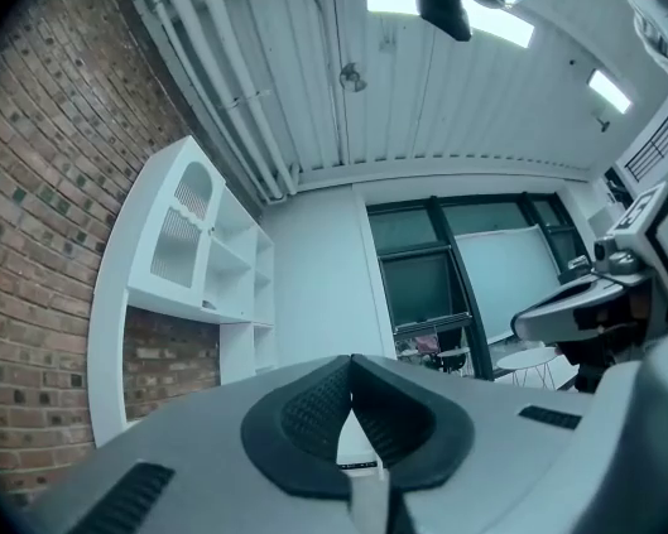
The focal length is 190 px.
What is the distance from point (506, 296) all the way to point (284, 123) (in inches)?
121.12

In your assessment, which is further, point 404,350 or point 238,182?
point 404,350

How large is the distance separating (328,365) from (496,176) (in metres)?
3.153

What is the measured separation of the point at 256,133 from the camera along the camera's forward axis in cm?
139.2

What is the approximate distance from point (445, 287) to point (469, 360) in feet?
3.044

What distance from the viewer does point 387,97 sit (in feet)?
4.328

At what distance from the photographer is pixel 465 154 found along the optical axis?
1.909m

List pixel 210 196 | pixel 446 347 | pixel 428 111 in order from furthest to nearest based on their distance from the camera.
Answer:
1. pixel 446 347
2. pixel 428 111
3. pixel 210 196

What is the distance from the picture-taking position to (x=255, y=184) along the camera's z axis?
1.708m

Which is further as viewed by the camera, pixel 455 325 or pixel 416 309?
pixel 416 309

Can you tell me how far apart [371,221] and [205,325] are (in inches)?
81.93

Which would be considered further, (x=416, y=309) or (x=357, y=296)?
(x=416, y=309)

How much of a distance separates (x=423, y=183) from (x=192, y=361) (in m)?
2.688

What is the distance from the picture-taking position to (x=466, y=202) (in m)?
2.261

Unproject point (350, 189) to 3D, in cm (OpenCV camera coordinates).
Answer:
(17.8, -87.9, 207.0)

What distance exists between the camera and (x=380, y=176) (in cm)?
198.4

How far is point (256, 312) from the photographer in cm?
131.0

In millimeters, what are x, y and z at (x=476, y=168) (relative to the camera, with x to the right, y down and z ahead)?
(1813, -1287, 1901)

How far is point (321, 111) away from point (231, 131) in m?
0.802

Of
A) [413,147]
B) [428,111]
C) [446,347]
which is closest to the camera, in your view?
[428,111]

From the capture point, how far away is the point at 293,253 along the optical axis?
1.802 meters

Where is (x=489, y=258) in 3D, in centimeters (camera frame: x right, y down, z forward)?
(195.7, -11.4, 196.5)

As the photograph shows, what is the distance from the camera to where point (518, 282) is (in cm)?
180.7
